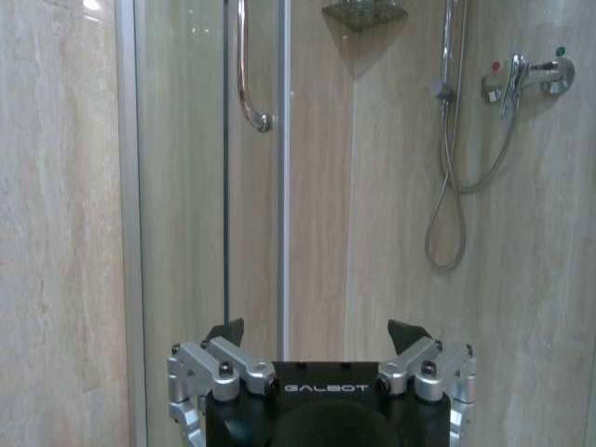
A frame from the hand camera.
### Tell me the distance from the camera to the spot at pixel (268, 399). Use m. Tell me briefly.
Approximately 0.130 m.

### What is the distance between the camera and the spot at pixel (479, 292), in m? Tell me briefly.
It's roughly 0.939 m from the lens.

### dist the spot at pixel (547, 321) to the spot at pixel (268, 399), in m? Tell me briefly.
Best guess: 0.981 m.

### Now determine: the spot at pixel (101, 318) or the spot at pixel (489, 425), which is farther from the camera? Tell me briefly.
The spot at pixel (489, 425) is the more distant one.

